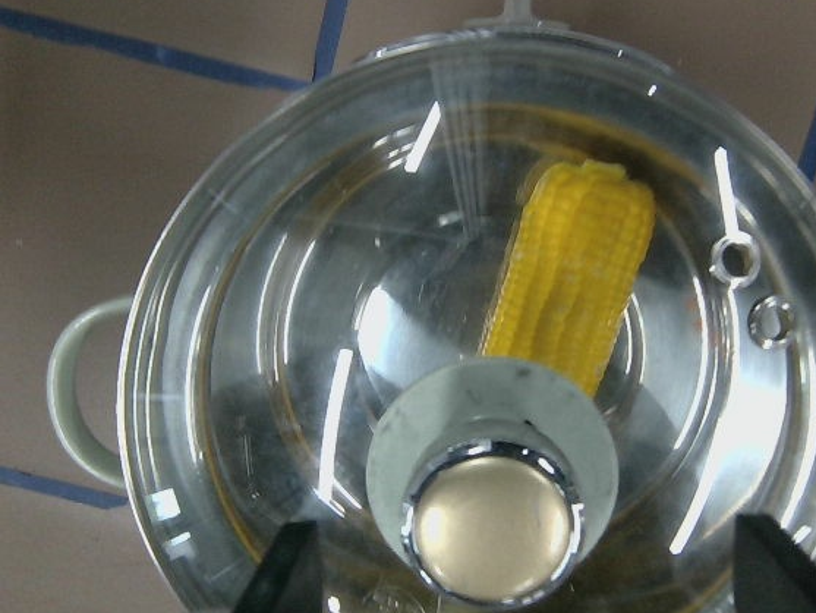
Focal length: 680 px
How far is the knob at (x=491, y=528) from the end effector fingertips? Distance is 7 millimeters.
